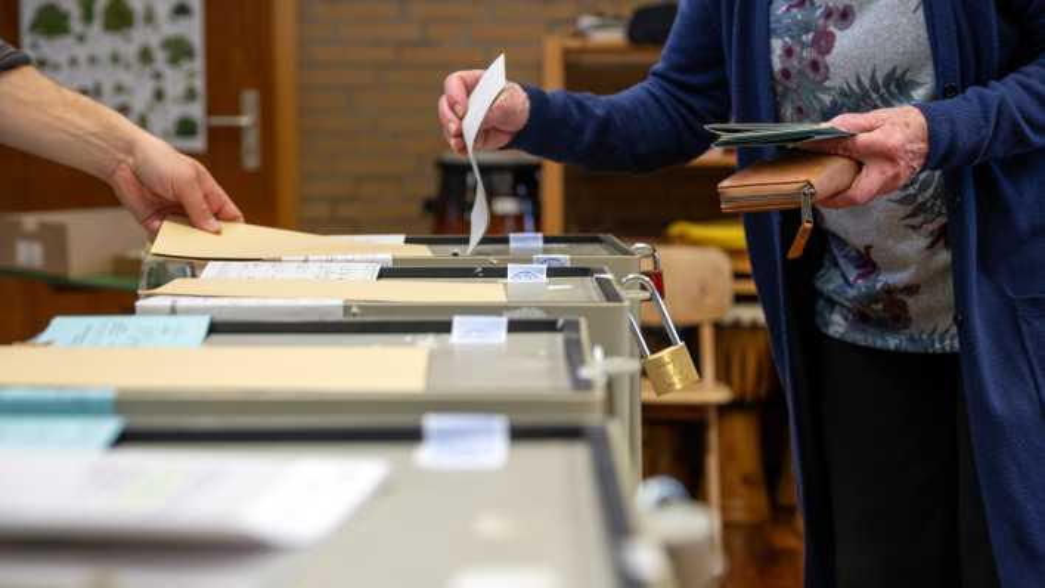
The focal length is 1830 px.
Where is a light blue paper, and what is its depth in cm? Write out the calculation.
Location: (126, 331)
Edges: (37, 336), (208, 330)
Size in the image = √((208 − 37)² + (336 − 330)²) = 171 px
Actual size ≈ 13.4 cm
Distance = focal length × actual size ÷ size in the image = 1830 × 13.4 ÷ 171 = 143.4 cm
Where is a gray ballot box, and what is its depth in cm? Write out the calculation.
Location: (478, 256)
Edges: (142, 269), (651, 251)
Size in the image = √((651 − 142)² + (269 − 251)²) = 509 px
Actual size ≈ 52.0 cm
Distance = focal length × actual size ÷ size in the image = 1830 × 52.0 ÷ 509 = 187.0 cm
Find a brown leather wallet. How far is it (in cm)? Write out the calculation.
Location: (788, 188)
Edges: (719, 200), (859, 170)
Size in the image = √((859 − 719)² + (200 − 170)²) = 143 px
Actual size ≈ 13.5 cm
Distance = focal length × actual size ÷ size in the image = 1830 × 13.5 ÷ 143 = 172.8 cm
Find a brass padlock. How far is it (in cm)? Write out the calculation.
Location: (666, 359)
Edges: (636, 274), (678, 390)
Size in the image = √((678 − 636)² + (390 − 274)²) = 123 px
Actual size ≈ 11.2 cm
Distance = focal length × actual size ÷ size in the image = 1830 × 11.2 ÷ 123 = 166.6 cm
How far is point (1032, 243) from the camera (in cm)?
183.9
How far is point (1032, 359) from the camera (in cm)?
184.0
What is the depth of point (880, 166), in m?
1.744
